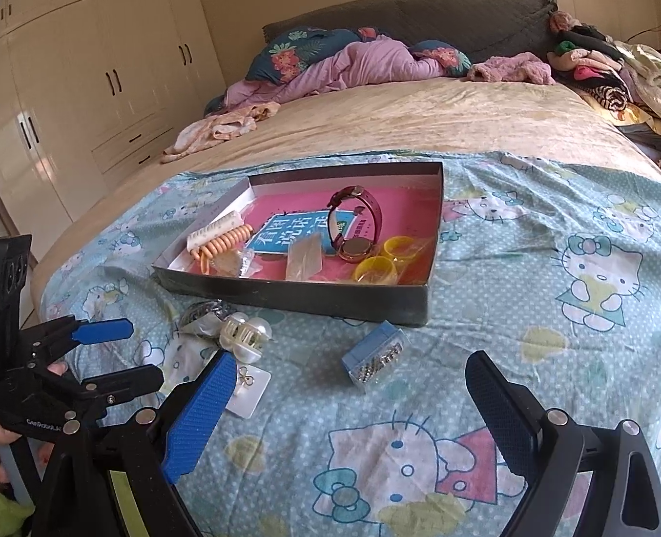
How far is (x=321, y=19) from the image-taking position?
5.379 feet

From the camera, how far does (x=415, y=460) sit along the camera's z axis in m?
0.145

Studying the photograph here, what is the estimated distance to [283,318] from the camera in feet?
0.842

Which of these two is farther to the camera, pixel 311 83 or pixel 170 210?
pixel 311 83

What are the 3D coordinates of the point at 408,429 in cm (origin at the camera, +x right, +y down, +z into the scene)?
(4.7, 10.0, 16.2)

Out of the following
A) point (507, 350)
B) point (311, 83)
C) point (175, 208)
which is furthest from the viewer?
point (311, 83)

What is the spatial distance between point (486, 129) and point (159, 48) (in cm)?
273.1

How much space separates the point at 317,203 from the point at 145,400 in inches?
12.43

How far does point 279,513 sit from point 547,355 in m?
0.207

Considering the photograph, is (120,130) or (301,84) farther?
(120,130)

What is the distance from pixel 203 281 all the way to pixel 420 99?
0.881m

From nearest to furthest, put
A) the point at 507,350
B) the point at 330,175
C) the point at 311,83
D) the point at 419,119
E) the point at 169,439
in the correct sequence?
the point at 169,439 < the point at 507,350 < the point at 330,175 < the point at 419,119 < the point at 311,83

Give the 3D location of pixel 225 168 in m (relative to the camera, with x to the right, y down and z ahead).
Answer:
(-0.261, -0.245, 0.677)

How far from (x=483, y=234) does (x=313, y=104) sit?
1.136 m

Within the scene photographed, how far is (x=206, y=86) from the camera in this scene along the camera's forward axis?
7.694ft

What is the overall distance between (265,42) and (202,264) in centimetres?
272.6

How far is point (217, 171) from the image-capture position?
63.8 centimetres

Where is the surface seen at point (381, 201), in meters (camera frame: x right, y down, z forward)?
(0.063, -0.083, 0.362)

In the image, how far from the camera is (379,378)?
19.8cm

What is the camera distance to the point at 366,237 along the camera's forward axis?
1.012 feet

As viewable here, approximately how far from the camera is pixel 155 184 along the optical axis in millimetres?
815

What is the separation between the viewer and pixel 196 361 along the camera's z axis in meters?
0.246

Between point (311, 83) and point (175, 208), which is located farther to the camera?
point (311, 83)
